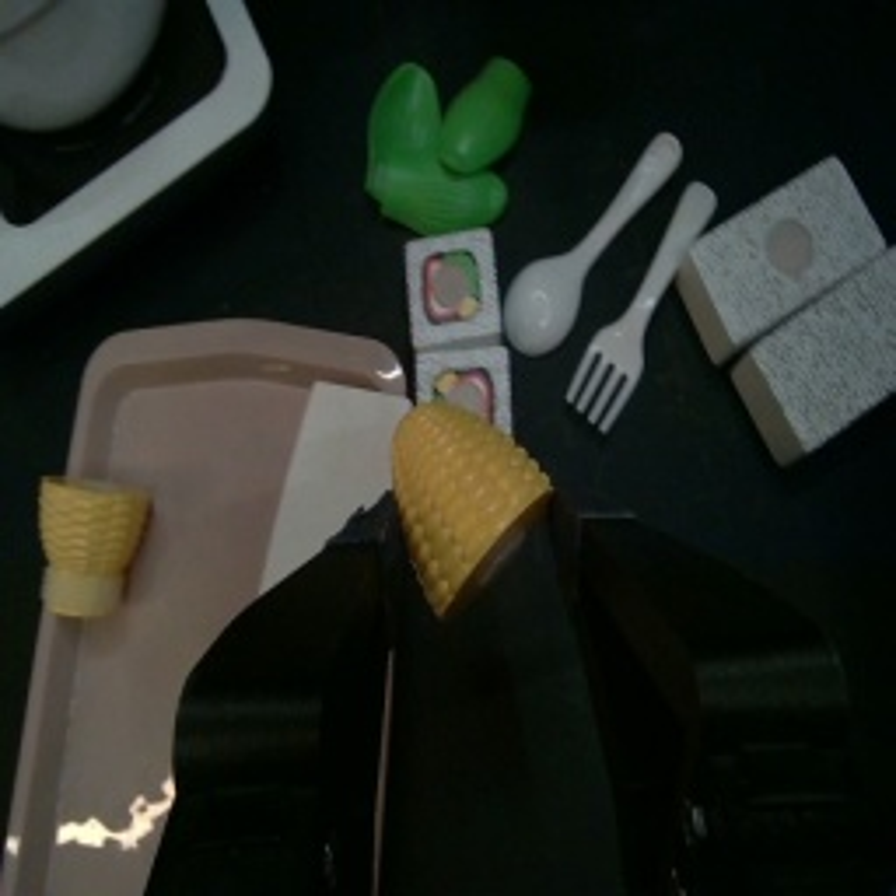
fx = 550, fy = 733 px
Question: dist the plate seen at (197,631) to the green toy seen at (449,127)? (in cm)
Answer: 19.3 centimetres.

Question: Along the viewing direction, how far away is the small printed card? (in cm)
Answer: 21.8 centimetres.

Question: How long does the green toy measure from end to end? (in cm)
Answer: 5.3 centimetres.

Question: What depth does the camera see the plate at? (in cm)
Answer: 22.5 centimetres.

